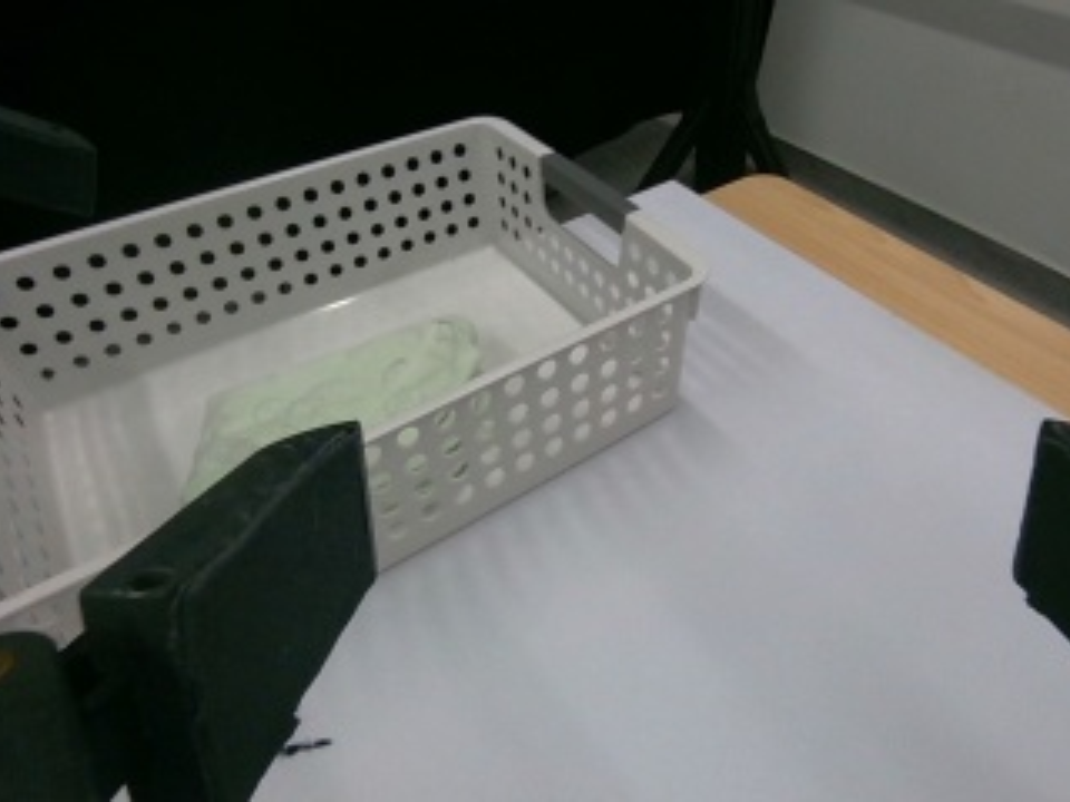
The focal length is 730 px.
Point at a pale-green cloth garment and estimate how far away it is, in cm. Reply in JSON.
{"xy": [369, 382], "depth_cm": 35.8}
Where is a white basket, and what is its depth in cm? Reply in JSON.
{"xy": [359, 269], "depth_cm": 42.8}
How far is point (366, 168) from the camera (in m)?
0.397
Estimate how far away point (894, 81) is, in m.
1.422
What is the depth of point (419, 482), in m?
0.280
